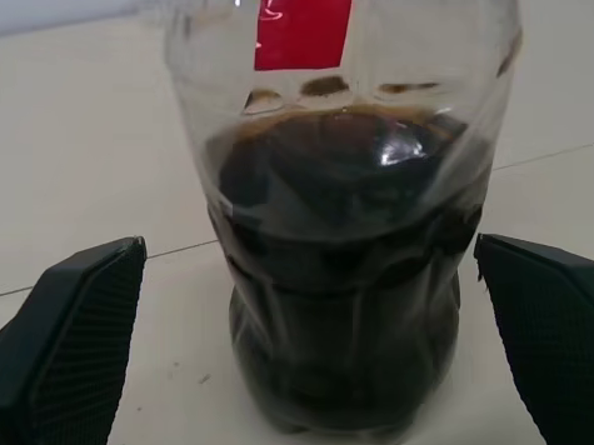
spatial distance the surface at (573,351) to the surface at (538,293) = 1.2 centimetres
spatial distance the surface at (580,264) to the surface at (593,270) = 0.2 centimetres
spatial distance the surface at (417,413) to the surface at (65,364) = 10.4 centimetres
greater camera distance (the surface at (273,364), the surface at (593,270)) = The surface at (273,364)
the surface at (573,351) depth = 7.4 centimetres
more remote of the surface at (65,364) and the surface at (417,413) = The surface at (417,413)
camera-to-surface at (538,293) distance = 8.4 centimetres
